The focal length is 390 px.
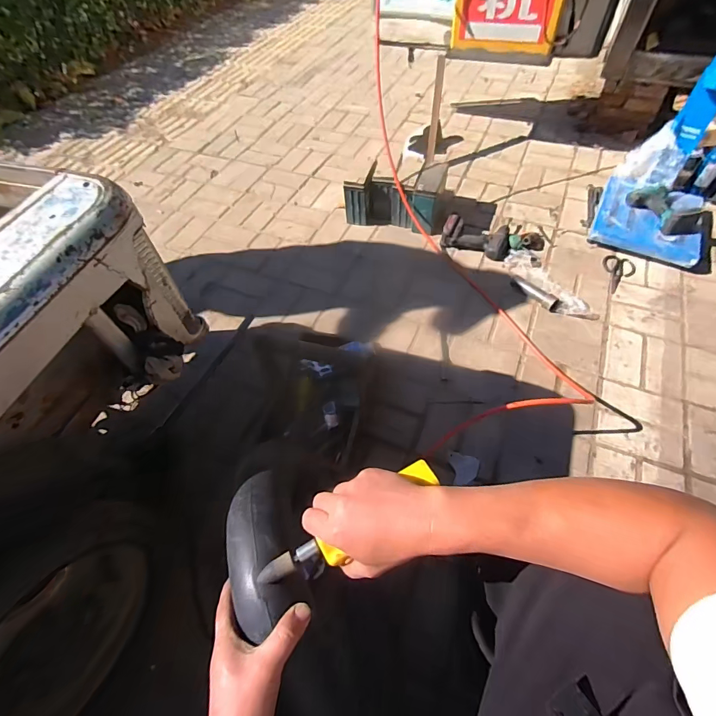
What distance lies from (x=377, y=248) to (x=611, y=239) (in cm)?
74.8

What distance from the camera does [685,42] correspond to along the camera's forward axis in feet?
5.203

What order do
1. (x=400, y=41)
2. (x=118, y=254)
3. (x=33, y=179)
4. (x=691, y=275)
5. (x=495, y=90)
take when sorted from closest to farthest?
(x=118, y=254) < (x=33, y=179) < (x=691, y=275) < (x=400, y=41) < (x=495, y=90)

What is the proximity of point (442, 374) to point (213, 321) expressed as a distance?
27.42 inches

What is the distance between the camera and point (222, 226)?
4.856 ft

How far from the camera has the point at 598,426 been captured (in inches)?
37.63

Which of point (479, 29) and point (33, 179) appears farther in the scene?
point (479, 29)

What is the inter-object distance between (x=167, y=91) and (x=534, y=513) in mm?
2679

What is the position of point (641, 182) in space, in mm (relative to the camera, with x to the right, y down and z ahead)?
(997, -618, 1365)

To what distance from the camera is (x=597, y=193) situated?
1439 millimetres

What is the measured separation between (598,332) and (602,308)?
0.296 feet

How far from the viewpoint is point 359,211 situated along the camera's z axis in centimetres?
138.0

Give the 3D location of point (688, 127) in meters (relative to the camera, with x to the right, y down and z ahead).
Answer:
(1.063, -0.741, 1.247)

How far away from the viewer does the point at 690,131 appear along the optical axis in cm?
124.9

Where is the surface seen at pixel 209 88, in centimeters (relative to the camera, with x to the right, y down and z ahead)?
(-80.7, -147.1, 211.6)

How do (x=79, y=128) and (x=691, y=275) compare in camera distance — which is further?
(x=79, y=128)

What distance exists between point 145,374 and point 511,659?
0.587m

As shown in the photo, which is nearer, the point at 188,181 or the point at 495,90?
the point at 188,181

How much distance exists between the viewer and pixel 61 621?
1.772 ft

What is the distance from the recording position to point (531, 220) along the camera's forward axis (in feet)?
4.576

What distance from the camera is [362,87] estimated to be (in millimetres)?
2020

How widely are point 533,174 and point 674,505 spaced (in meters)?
1.570

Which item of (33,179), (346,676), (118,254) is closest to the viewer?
(118,254)
